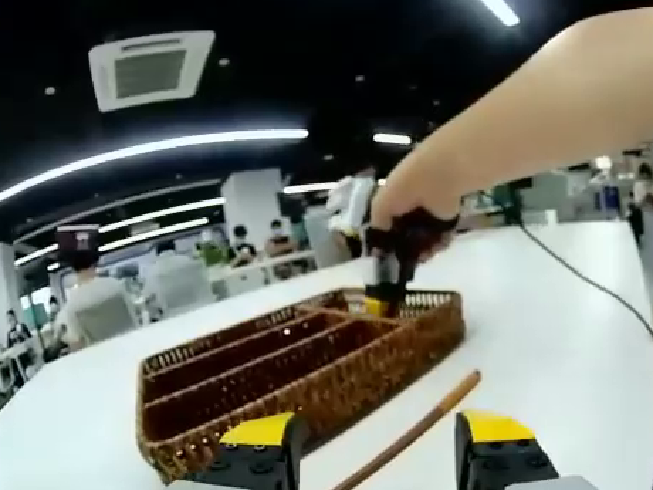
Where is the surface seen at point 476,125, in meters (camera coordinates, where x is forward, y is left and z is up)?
(0.225, -0.125, 0.109)

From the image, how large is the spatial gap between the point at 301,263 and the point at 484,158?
268.1cm

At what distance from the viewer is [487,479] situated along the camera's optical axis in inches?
2.09

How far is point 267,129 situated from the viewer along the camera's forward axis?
3354 millimetres

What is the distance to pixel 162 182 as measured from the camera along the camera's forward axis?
392.3 cm

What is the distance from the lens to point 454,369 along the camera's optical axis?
0.794 feet

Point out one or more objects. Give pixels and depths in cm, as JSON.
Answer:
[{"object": "white table", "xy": [558, 351], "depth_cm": 20.7}]

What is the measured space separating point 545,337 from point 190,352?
435 millimetres

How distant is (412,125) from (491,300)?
3906 millimetres

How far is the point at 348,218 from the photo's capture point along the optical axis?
0.372 m

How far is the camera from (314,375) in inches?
7.73

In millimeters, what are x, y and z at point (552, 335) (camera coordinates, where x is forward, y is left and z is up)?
(238, -235, -88)

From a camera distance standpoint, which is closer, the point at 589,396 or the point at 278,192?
the point at 589,396

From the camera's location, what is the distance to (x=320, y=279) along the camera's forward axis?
1.019 metres

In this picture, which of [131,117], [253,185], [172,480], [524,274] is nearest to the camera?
[172,480]

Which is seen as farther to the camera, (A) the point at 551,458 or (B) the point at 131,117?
(B) the point at 131,117

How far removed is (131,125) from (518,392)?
327.3cm

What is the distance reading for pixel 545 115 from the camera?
0.547 feet
